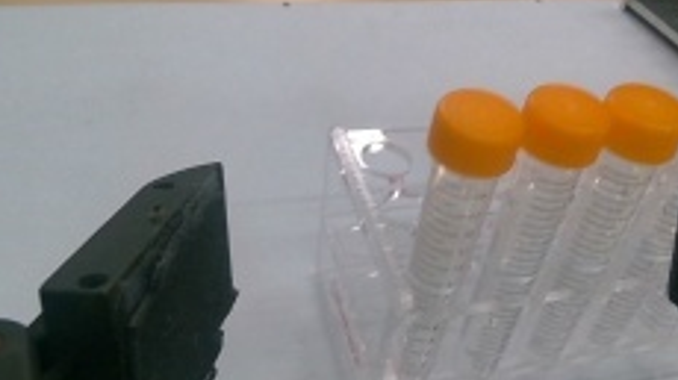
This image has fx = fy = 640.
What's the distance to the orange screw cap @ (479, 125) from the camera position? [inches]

Around 5.6 in.

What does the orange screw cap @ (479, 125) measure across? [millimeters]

I'd estimate 19 mm.

